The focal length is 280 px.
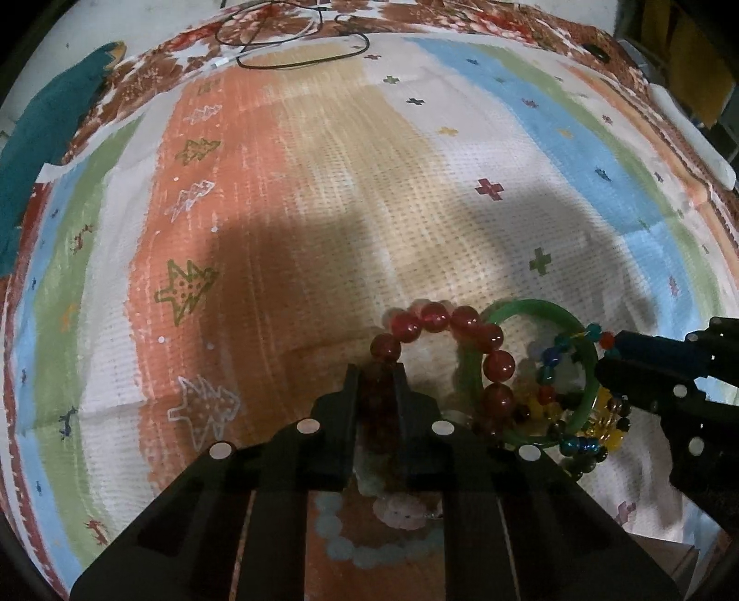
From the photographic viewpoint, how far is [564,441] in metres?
0.096

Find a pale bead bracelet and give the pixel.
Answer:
[339, 548]

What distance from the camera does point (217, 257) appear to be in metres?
0.137

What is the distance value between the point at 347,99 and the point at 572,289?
0.223 m

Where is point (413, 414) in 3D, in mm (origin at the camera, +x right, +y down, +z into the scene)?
(12, 35, 84)

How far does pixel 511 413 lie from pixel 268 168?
0.199m

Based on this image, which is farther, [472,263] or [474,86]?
[474,86]

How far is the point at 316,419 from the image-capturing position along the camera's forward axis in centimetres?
8.4

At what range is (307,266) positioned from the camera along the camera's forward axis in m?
0.139

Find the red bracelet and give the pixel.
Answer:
(433, 317)

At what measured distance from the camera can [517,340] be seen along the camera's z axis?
0.124 meters

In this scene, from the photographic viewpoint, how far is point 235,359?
119 millimetres

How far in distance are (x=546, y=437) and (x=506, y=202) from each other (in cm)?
13.4

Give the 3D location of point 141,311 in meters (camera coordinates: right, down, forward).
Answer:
(-0.134, 0.004, 0.122)

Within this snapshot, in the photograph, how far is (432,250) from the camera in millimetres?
141

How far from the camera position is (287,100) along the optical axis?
0.196m

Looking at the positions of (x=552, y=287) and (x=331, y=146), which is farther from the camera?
(x=331, y=146)

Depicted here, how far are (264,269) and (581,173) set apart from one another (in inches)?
9.75

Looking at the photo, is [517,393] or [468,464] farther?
[517,393]
